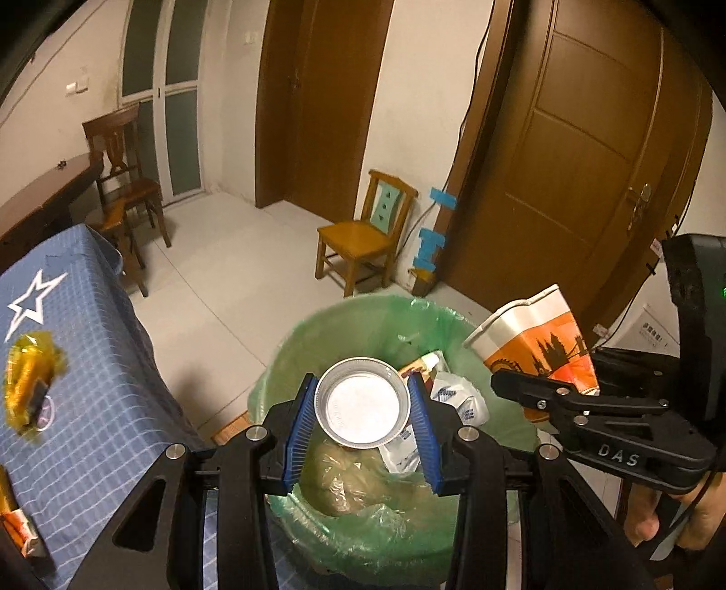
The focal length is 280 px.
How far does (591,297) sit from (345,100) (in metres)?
1.572

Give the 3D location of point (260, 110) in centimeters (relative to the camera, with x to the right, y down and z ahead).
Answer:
(-63.1, -122.2, 130.0)

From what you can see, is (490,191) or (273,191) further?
(273,191)

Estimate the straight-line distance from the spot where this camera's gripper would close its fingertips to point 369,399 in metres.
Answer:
0.016

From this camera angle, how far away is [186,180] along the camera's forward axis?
1.729 metres

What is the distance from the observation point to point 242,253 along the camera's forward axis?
1411 millimetres

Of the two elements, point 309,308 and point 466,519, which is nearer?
point 466,519

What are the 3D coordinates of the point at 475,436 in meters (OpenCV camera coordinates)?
(0.036, 0.040, 0.077)

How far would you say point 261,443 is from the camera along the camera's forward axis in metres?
0.072

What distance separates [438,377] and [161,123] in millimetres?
2288

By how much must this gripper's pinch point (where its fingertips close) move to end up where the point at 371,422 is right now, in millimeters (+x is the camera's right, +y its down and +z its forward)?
(4, 23, 2)

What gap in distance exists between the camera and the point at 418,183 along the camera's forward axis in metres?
1.041

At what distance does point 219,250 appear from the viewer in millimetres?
1402

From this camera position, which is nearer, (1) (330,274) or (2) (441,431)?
(2) (441,431)

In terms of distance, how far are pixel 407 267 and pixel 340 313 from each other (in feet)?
3.485

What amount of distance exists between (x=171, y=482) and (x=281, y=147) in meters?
1.979

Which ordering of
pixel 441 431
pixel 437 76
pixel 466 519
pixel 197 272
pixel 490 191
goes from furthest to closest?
pixel 197 272
pixel 490 191
pixel 437 76
pixel 441 431
pixel 466 519

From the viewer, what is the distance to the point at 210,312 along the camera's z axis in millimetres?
1094

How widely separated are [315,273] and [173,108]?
1.699 m

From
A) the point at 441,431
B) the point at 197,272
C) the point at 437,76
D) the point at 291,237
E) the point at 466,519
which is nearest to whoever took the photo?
the point at 466,519

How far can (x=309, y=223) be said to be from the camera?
1709mm

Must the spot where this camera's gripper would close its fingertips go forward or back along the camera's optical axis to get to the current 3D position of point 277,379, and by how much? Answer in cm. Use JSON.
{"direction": "forward", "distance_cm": 7.3}

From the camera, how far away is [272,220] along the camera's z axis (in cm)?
168.9

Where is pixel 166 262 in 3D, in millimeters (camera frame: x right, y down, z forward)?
(-1112, -270, 1270)

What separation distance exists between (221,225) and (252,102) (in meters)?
0.852

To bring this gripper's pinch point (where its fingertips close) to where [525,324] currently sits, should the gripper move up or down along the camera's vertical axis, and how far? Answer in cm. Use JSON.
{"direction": "up", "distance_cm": 2.7}

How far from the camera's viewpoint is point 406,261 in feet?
4.136
